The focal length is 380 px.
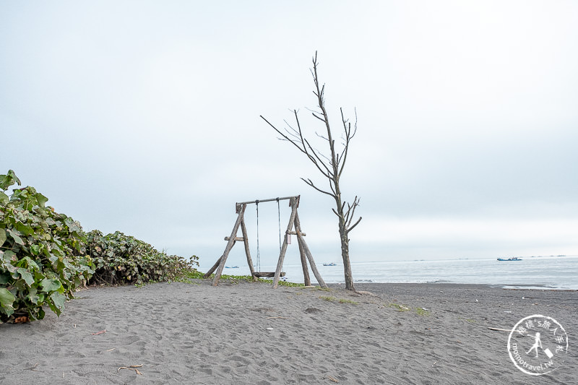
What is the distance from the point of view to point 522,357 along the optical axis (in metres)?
5.45

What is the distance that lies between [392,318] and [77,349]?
542 cm

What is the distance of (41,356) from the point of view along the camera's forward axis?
12.9 ft

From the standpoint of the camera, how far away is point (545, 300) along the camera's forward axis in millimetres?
11914

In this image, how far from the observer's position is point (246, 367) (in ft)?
13.7

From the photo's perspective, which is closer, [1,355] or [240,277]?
[1,355]

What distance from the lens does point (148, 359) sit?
414cm

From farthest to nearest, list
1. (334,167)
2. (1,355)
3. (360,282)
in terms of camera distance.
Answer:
1. (360,282)
2. (334,167)
3. (1,355)

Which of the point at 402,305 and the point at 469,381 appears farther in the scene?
the point at 402,305

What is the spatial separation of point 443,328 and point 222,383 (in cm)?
479

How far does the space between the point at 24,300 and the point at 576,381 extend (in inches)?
261

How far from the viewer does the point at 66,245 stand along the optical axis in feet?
21.4

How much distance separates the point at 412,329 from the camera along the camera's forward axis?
6.64 meters

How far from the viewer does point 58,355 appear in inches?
157

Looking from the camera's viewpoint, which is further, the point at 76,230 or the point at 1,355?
the point at 76,230

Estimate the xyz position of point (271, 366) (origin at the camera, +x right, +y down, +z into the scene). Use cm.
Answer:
(-20, 198, 429)

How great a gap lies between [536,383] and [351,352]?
2151 millimetres

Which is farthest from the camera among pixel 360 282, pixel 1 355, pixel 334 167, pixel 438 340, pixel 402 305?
pixel 360 282

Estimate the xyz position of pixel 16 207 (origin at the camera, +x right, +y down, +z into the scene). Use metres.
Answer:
(-3.59, 0.20, 4.96)

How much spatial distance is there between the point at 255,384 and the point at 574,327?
7261 mm

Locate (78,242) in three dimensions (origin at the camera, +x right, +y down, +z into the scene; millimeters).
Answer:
(-3594, 851, 6430)

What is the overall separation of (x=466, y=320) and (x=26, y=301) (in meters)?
7.76

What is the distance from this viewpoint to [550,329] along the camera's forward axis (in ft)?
24.7
